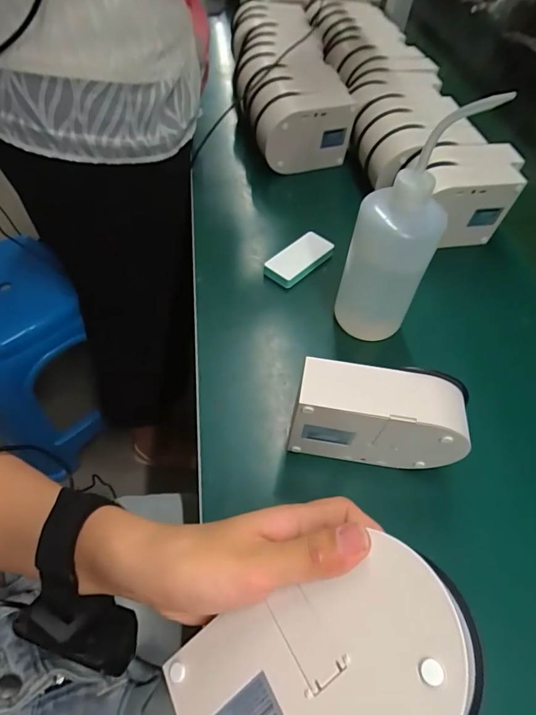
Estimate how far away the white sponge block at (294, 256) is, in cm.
51.4
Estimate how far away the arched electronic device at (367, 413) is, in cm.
33.1
